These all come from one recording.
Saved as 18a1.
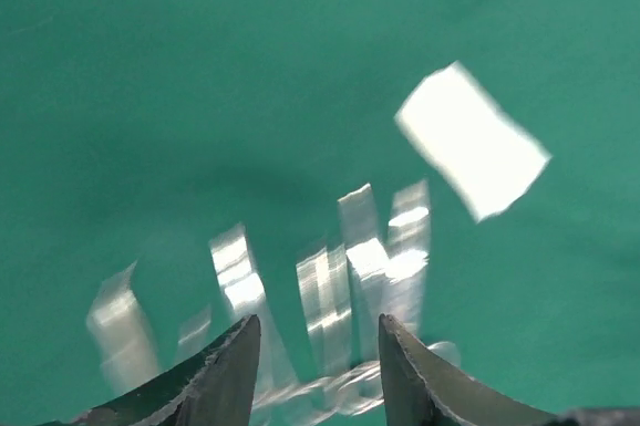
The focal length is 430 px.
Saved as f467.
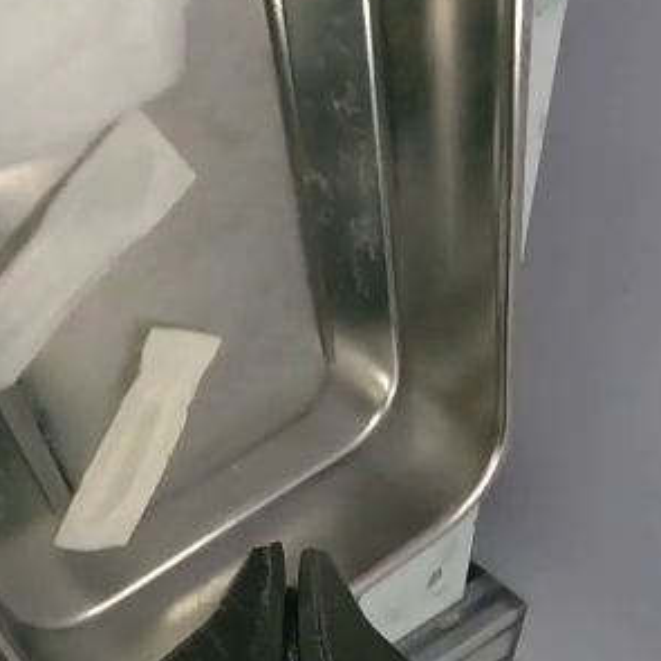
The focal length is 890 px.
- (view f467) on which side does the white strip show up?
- Left
